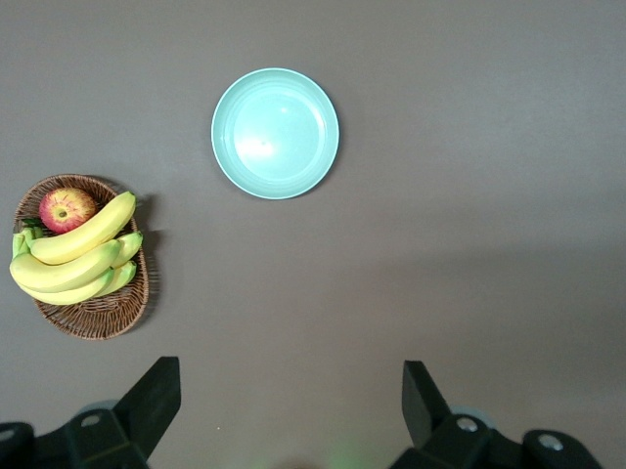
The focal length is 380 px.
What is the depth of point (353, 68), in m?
0.593
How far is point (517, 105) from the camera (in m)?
0.598
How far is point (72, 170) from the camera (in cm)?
62.6
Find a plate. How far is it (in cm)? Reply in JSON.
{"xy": [275, 127], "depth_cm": 60.5}
